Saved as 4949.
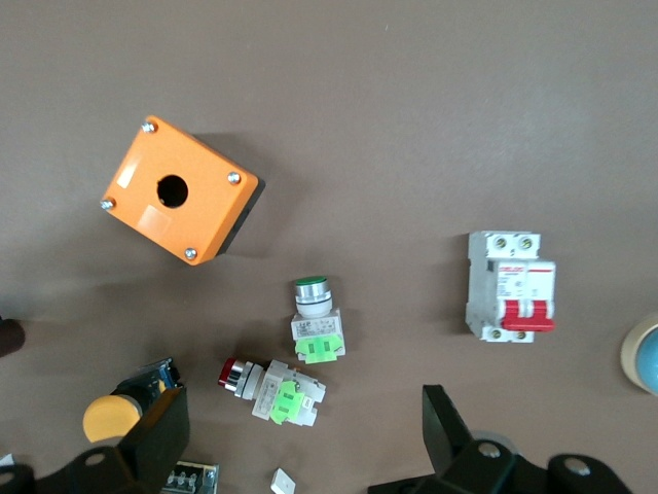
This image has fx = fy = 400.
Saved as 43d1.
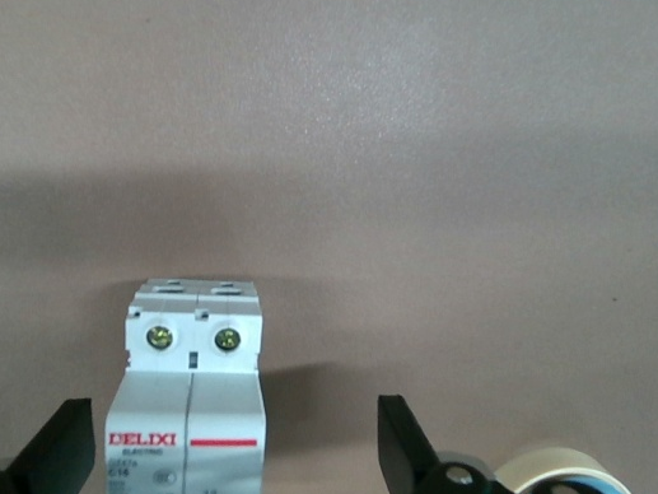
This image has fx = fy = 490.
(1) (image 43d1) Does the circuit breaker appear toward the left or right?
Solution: left
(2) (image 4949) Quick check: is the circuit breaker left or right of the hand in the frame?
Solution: right
